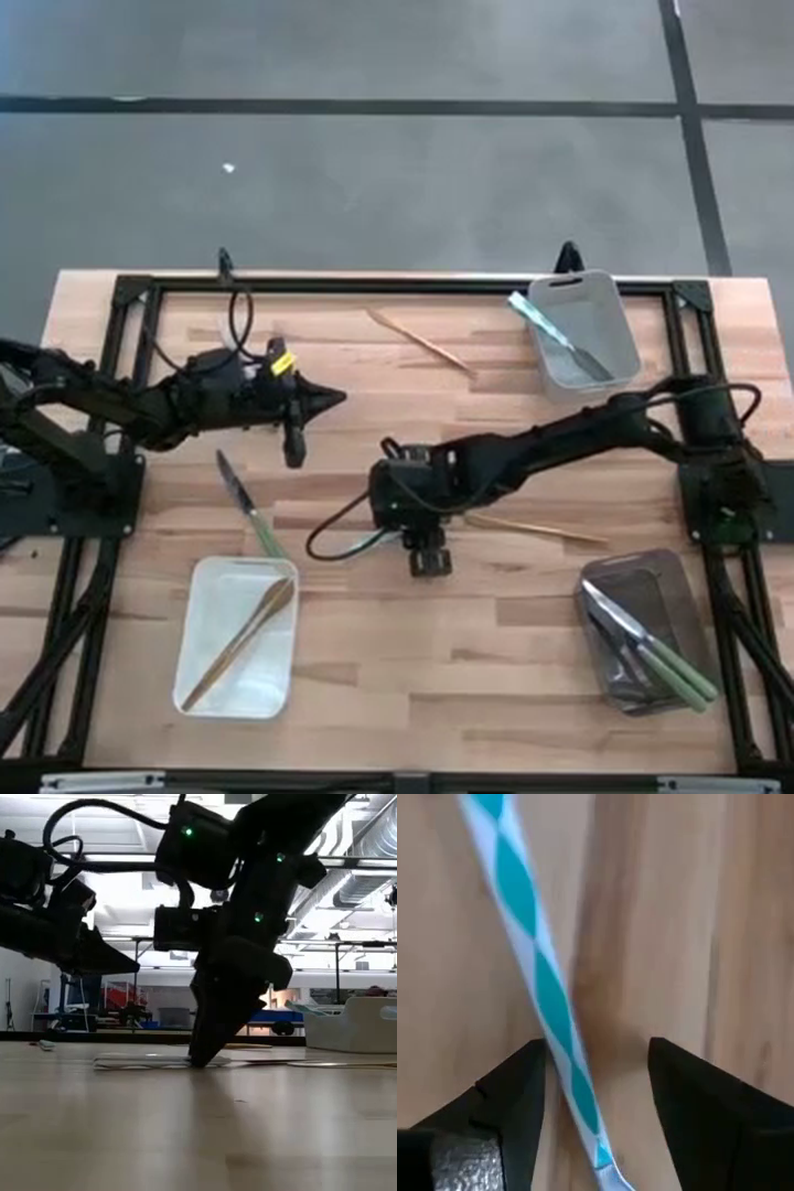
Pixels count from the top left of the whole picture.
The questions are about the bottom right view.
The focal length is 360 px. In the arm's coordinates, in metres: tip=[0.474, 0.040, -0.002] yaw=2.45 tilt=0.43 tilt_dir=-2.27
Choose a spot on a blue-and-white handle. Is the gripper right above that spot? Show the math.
Blue-and-white handle: pixel (536, 959)
Spot straight below the gripper: (599, 1052)
Error right in the picture: about -0.019 m
Error up in the picture: about 0.028 m
Picture right, in the arm's axes = (cos(yaw), sin(yaw)) = (cos(2.45), sin(2.45)) = (-0.770, 0.638)
Picture up, in the arm's axes = (-sin(yaw), cos(yaw)) = (-0.638, -0.770)
Move = error right * picture right + error up * picture up = -0.019 * (-0.770, 0.638) + 0.028 * (-0.638, -0.770) = (-0.003, -0.034) m
New position = tip + move = (0.474, 0.040) + (-0.003, -0.034) = (0.471, 0.006) m
Length of the move = sqrt((-0.003)^2 + (-0.034)^2) = 0.034 m
Lined up (within 0.02 m)? 0.034 >= 0.02, so no
